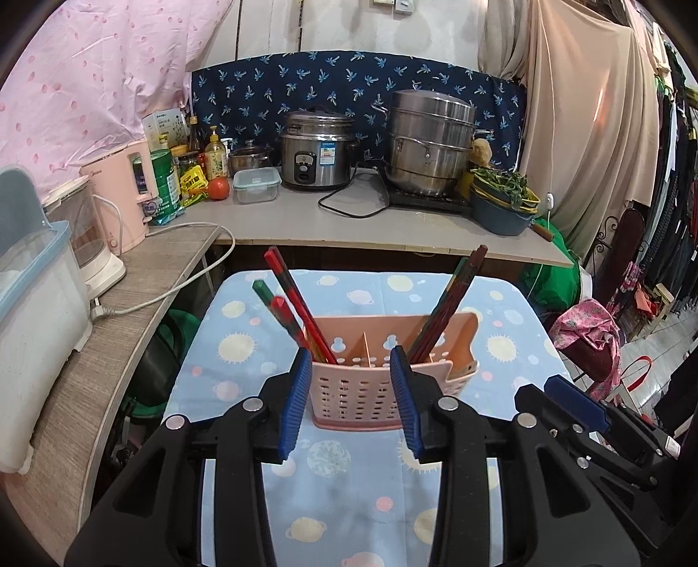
[request] Checking: how far is the tomato @ column 217, row 188 from my camera right now?
[reply] Around 74.8 cm
[request] What's the camera depth reading for the pink basket @ column 371, row 374?
[reply] Around 22.4 cm
[request] i need the depth for the blue patterned tablecloth @ column 349, row 493
[reply] Around 24.0 cm
